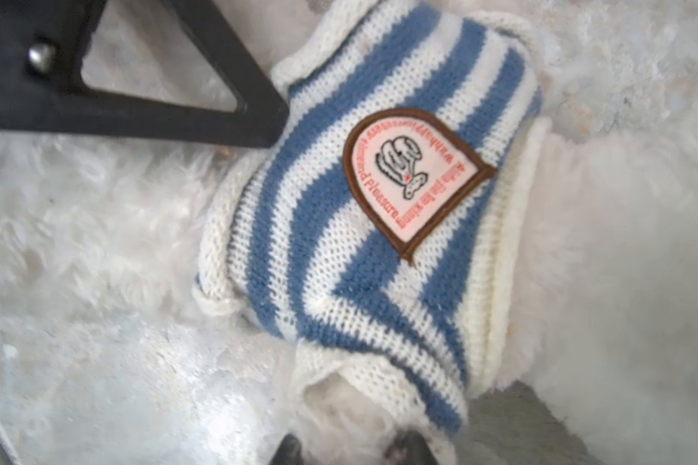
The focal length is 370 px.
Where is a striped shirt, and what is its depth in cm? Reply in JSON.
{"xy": [351, 242], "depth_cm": 10.5}
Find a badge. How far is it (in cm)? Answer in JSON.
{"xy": [412, 181], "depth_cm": 10.9}
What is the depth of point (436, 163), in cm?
11.1
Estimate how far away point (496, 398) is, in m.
0.168
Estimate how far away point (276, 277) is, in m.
0.116
